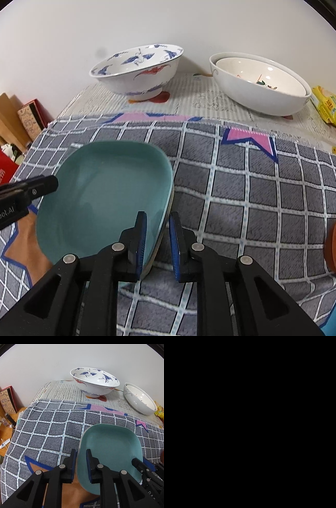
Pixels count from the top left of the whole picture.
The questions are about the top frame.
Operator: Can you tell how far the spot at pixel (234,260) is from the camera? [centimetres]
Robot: Approx. 6.9 cm.
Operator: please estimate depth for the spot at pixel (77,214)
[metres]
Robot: Approx. 0.149 m.
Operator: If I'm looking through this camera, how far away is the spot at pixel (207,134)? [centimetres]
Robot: Approx. 19.0 cm.
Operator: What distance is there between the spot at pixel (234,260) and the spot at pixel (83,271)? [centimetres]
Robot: Approx. 7.7 cm.
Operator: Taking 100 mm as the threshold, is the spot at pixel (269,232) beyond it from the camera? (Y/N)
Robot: Y.
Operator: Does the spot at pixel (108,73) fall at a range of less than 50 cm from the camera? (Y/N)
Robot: Y.
